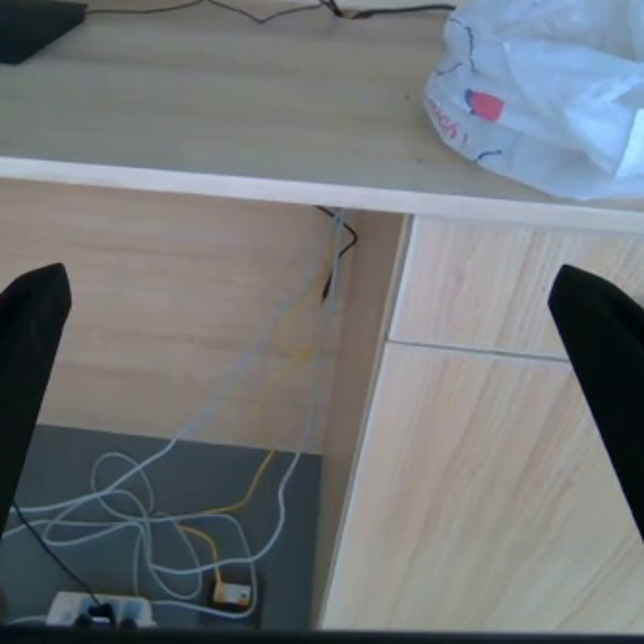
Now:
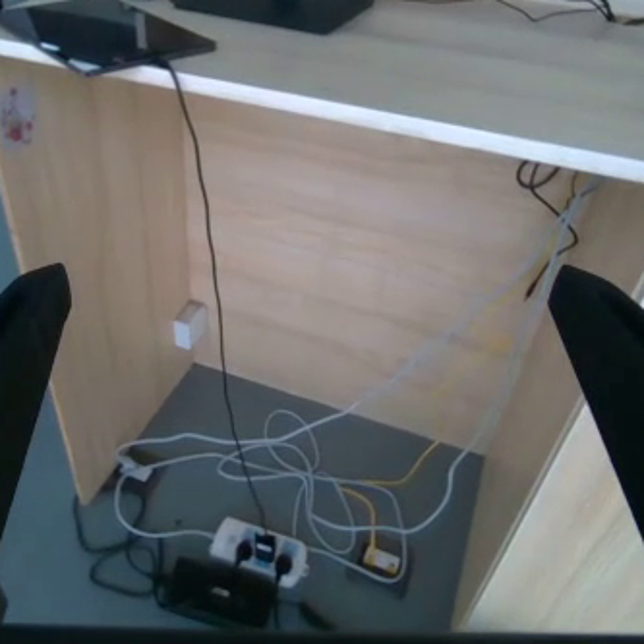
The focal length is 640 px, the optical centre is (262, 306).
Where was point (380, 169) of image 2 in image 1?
hidden
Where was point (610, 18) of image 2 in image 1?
[337, 13]
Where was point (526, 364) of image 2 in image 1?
[336, 366]
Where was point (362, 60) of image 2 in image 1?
[54, 95]
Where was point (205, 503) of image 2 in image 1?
[34, 582]
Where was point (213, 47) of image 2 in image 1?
out of view
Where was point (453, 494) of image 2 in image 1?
[294, 504]
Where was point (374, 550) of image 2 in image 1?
[222, 585]
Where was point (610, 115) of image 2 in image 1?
[324, 131]
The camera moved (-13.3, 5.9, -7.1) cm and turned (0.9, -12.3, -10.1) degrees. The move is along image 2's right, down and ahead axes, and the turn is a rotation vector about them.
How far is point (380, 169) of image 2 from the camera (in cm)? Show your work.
In image 1: hidden, so can't triangulate
Depth ≈ 109.2 cm
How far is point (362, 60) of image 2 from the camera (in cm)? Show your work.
In image 1: (54, 95)
Lens distortion: small
With the camera's turn undone = (54, 95) rotated by (-0.9, 12.3, 10.1) degrees = (235, 94)
Parallax in x = 235 − 362 = -127 px
Pixels from centre = 235 − 262 = -27 px
Depth = (focal length × move right − pixels from centre × move ahead) ÷ parallax = (640 × (-13.3) − (-27) × (-7.1)) ÷ (-127) = (-8512 − 191.7) ÷ (-127) = -8703.7 ÷ (-127) = 68.5 cm
